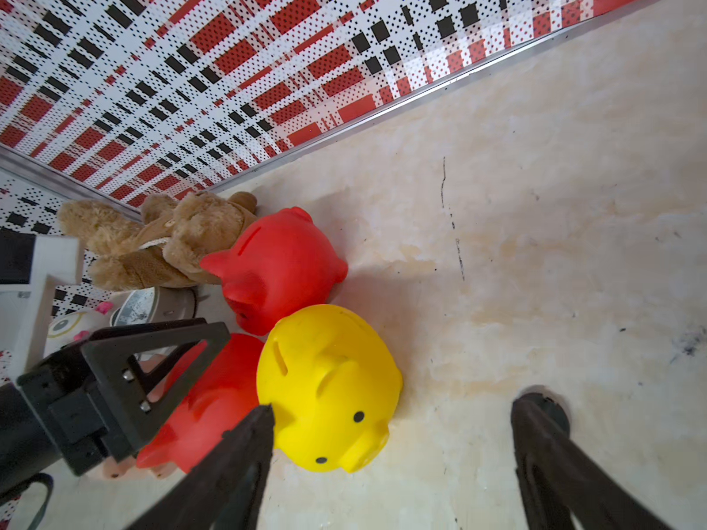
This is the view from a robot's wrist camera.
**Tell me whether the jaws would still fall short of the yellow piggy bank once pushed 0.03 meters along their axis.**
yes

**If you want to line up with the yellow piggy bank, is it a left or a right move?**
left

